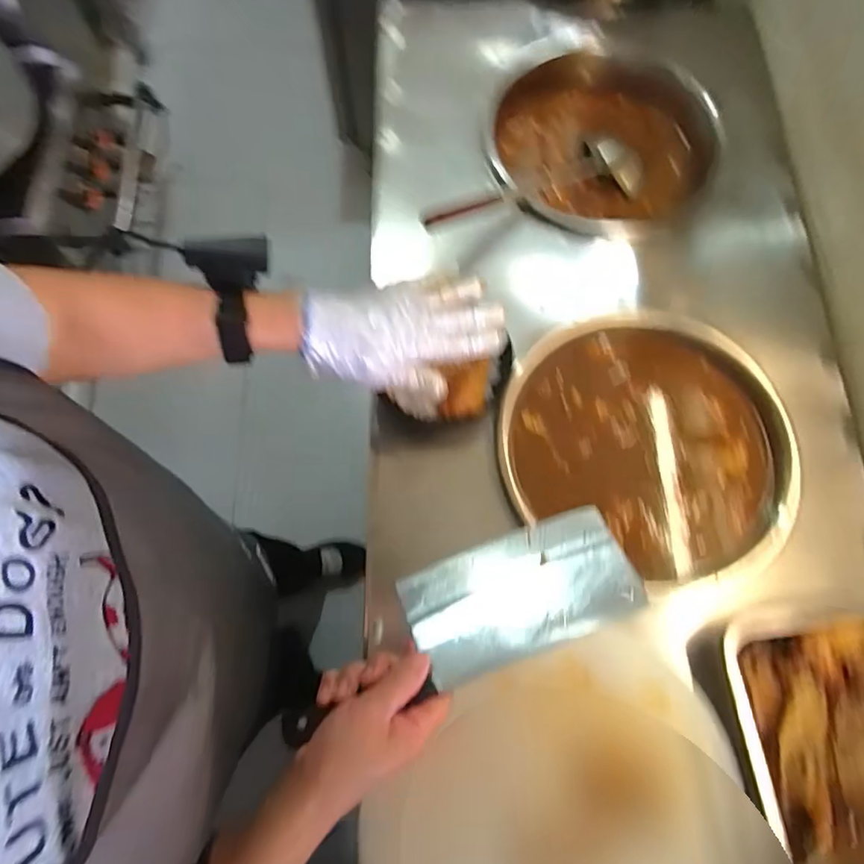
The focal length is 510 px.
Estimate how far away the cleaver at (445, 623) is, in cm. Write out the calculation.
Edge pixels: (282, 720), (639, 574)
Real span: about 32.5 cm
Span in the image = sqrt((639 - 282)^2 + (720 - 574)^2) = 386 px
Distance = focal length * real span / span in the image = 510 * 32.5 / 386 = 42.9 cm
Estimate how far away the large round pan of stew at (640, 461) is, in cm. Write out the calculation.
Edge pixels: (496, 455), (800, 455)
Real span: about 37.9 cm
Span in the image = 800 - 496 = 304 px
Distance = focal length * real span / span in the image = 510 * 37.9 / 304 = 63.6 cm
